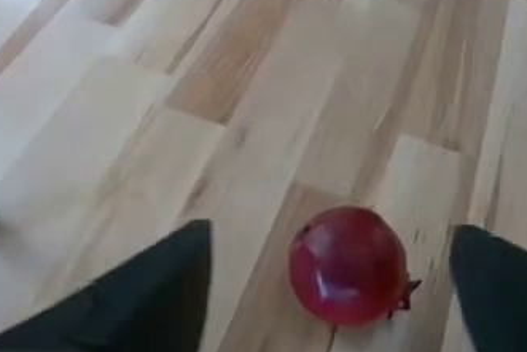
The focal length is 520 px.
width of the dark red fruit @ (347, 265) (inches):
1.8
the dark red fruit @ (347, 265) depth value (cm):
19.7
